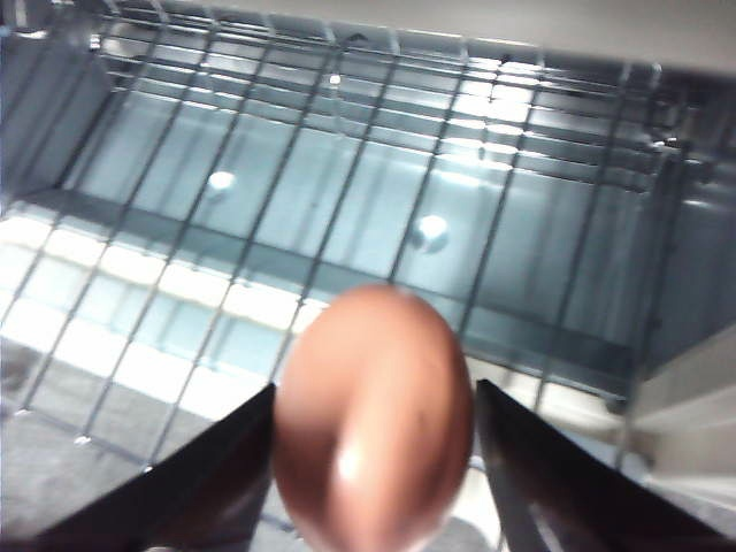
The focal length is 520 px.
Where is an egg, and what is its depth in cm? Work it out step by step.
Pixel: (374, 401)
Edge pixels: (274, 418), (472, 418)
Apparent size = 472 - 274 = 198 px
True size ≈ 4.0 cm
Distance from the camera = focal length * true size / apparent size = 520 * 4.0 / 198 = 10.5 cm
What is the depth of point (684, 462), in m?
0.136
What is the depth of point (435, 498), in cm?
9.8
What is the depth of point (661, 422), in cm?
14.8
